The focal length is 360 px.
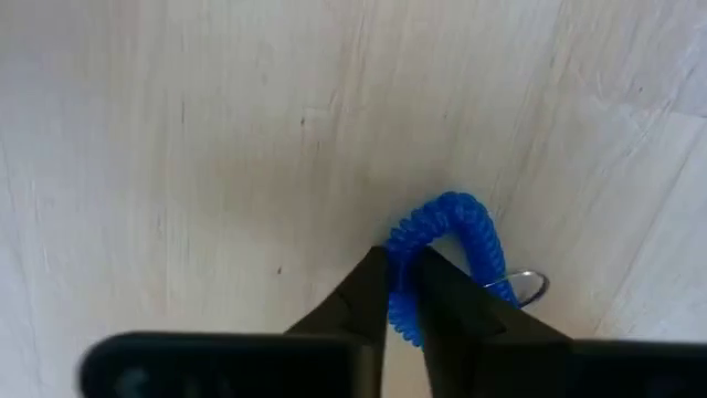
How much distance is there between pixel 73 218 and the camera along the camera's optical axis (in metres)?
0.103

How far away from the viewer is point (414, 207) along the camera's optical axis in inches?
3.84

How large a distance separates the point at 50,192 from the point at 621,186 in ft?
0.515

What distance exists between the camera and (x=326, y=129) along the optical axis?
0.299ft

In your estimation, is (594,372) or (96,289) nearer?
(594,372)

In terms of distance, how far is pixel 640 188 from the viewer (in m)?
0.093

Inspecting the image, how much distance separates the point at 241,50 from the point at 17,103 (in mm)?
62

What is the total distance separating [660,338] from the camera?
0.109 m

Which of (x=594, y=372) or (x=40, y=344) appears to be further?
(x=40, y=344)

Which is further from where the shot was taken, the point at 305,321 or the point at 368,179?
the point at 368,179

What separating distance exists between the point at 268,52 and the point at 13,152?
77mm

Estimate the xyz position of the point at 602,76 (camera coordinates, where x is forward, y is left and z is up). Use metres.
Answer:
(0.084, -0.058, 0.030)

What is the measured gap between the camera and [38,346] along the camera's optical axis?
0.121m

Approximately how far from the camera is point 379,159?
0.306 feet

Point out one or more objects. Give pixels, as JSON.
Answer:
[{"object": "blue keychain", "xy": [449, 254]}]

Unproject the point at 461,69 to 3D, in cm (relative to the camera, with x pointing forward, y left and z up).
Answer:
(8.5, -2.5, 3.2)

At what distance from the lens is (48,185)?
10.0 centimetres

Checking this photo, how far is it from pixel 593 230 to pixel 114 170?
133mm
